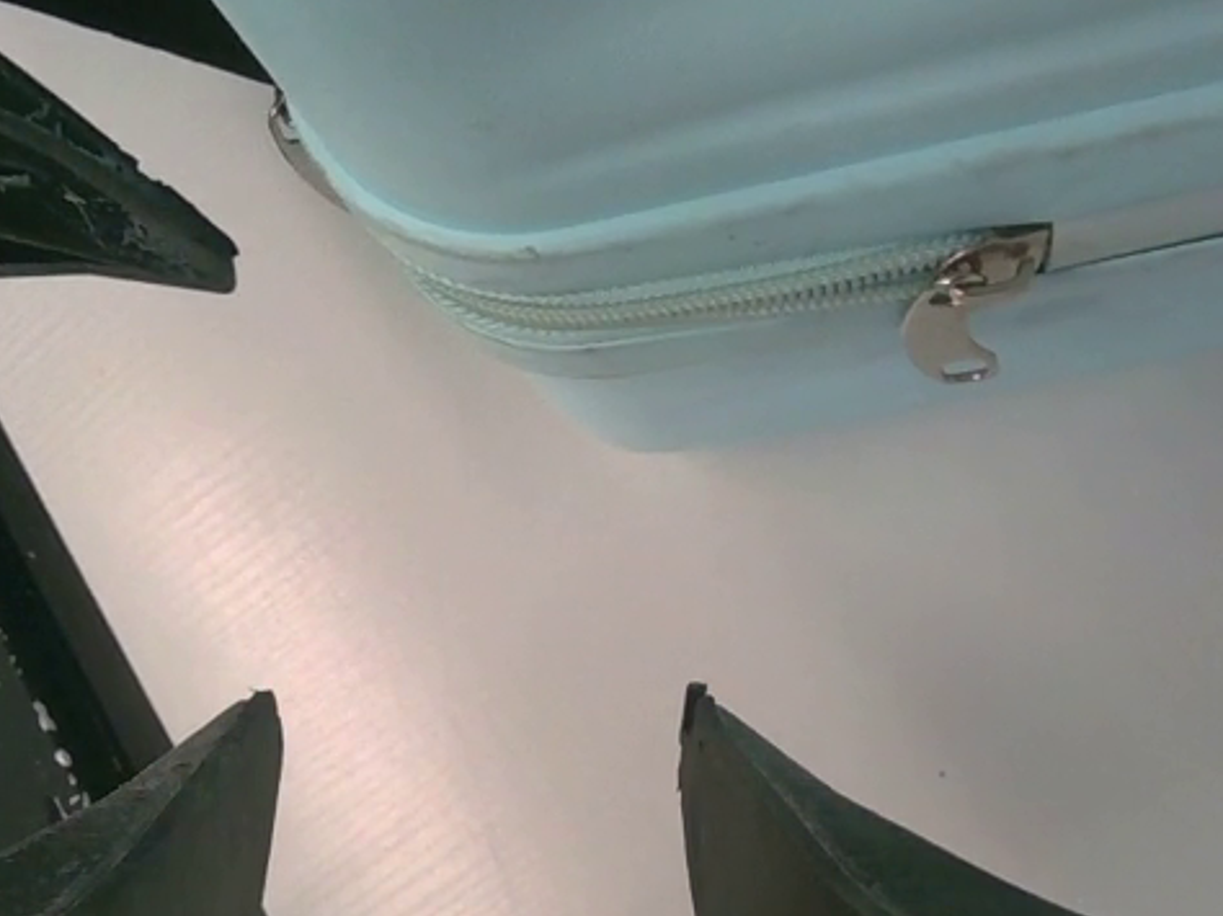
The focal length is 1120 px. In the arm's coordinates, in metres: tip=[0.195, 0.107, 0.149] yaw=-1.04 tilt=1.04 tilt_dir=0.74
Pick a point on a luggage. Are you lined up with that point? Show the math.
Luggage: pixel (795, 202)
Going straight down, the gripper lands at: (665, 720)
Offset right in the image ≈ 0.044 m
Offset up in the image ≈ 0.063 m
Image right, in the arm's axes = (cos(yaw), sin(yaw)) = (cos(-1.04), sin(-1.04)) = (0.506, -0.862)
Image up, in the arm's axes = (-sin(yaw), cos(yaw)) = (0.862, 0.506)
Move = offset right * image right + offset up * image up = 0.044 * (0.506, -0.862) + 0.063 * (0.862, 0.506) = (0.077, -0.006) m
Goal = tip + move = (0.195, 0.107) + (0.077, -0.006) = (0.272, 0.101) m
Length of the move = sqrt(0.077^2 + (-0.006)^2) = 0.077 m
Lined up (within 0.02 m)? 0.077 >= 0.02, so no
